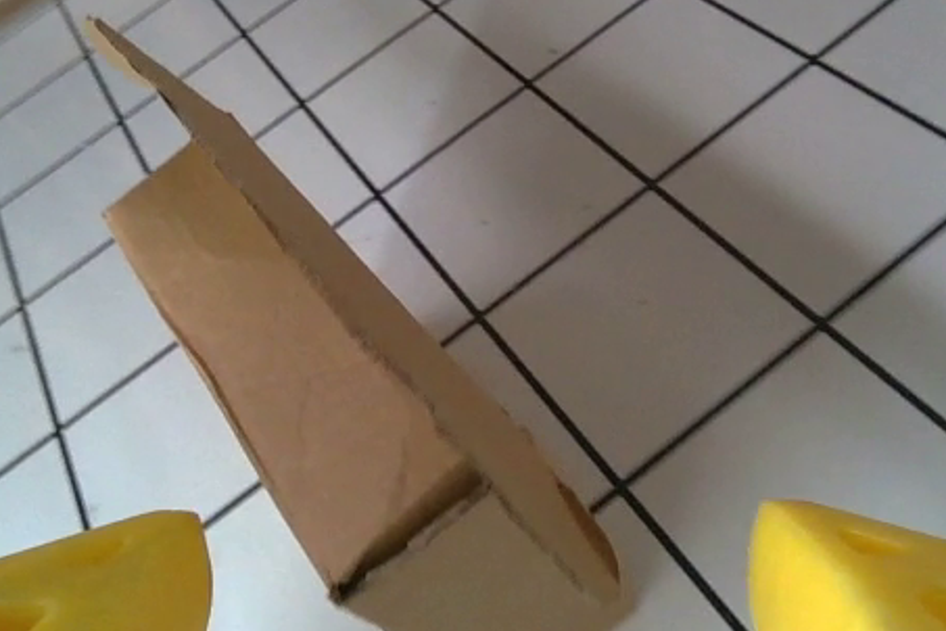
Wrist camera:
jaw tips to the paper box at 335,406 forward along the gripper's pointing direction	80 mm.
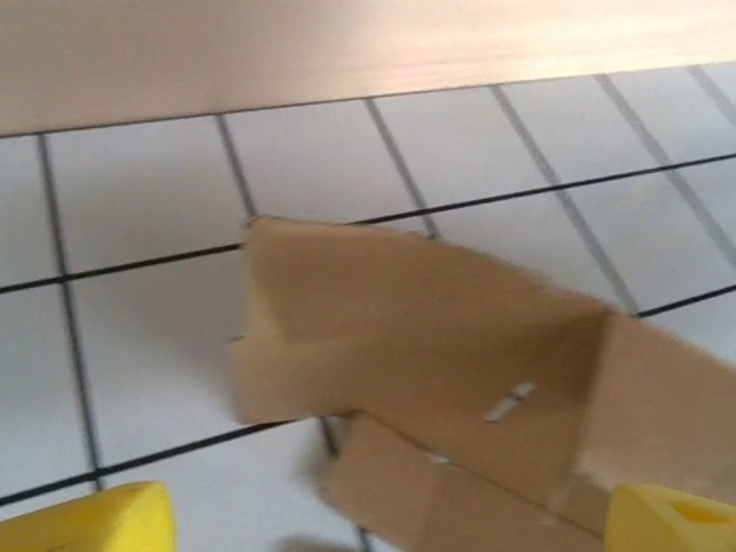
jaw tips to the rail at 352,35 forward along the gripper's pointing direction	327 mm.
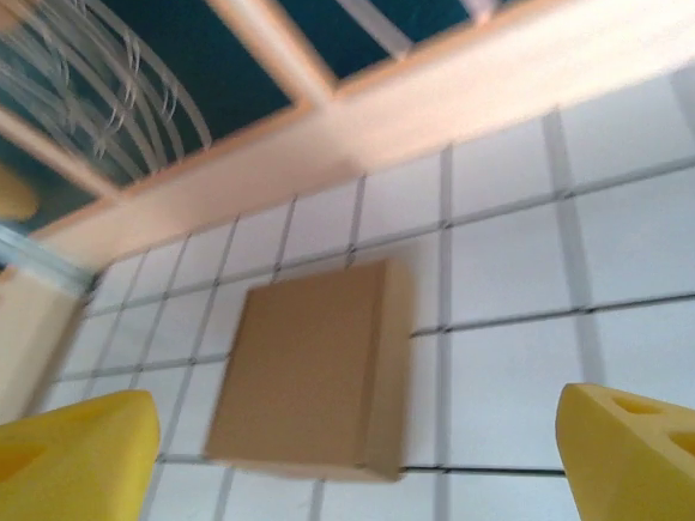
jaw tips to the plain brown kraft cardboard box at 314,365 forward along the gripper's pointing direction	204 mm.
